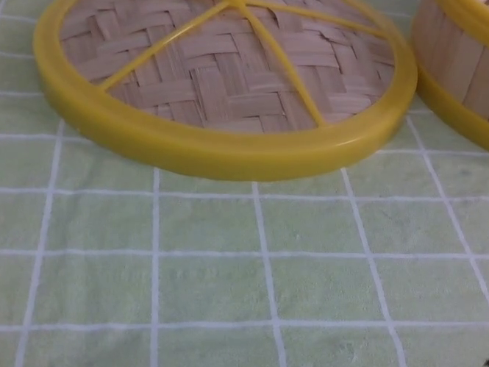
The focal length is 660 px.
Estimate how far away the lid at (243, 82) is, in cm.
33.8
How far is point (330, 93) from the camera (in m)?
0.33
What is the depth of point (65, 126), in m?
0.32
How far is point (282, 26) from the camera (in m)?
0.34
